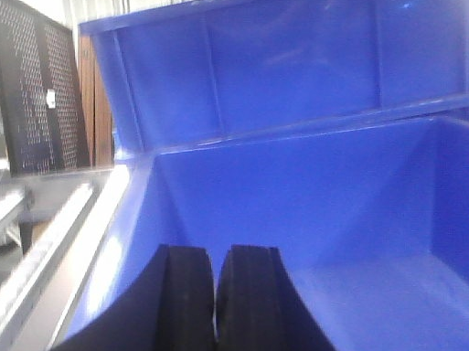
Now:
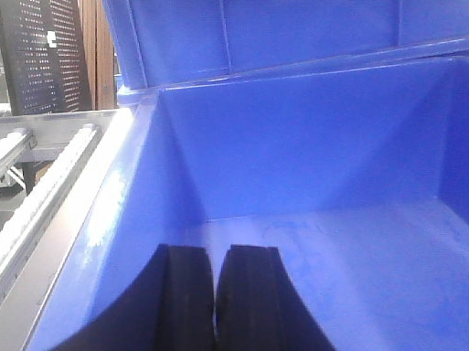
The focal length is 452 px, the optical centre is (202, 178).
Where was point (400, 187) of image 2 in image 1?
[393, 242]
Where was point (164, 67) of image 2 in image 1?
[158, 130]
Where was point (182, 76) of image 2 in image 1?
[176, 138]
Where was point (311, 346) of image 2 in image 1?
on the gripper
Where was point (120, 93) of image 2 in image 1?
[117, 157]
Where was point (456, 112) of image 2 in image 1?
[441, 169]
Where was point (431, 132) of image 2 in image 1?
[419, 187]
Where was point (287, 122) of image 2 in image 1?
[279, 180]
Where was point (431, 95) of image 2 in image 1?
[415, 153]
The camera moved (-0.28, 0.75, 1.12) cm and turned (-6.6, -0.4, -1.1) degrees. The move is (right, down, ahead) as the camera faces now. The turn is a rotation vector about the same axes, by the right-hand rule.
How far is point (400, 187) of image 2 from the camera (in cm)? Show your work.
Same point in image 1: (393, 242)
Lens distortion: small
With the camera's turn undone = (393, 242) rotated by (6.6, 0.4, 1.1) degrees = (394, 193)
Shift in x = 394 - 400 = -6 px, too small to triangulate
Estimated depth ≈ 53.0 cm
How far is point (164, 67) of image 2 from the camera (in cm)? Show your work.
Same point in image 1: (158, 130)
Lens distortion: small
With the camera's turn undone = (158, 130) rotated by (6.6, 0.4, 1.1) degrees = (162, 76)
Shift in y = 76 - 67 = 9 px, too small to triangulate
Estimated depth ≈ 49.0 cm
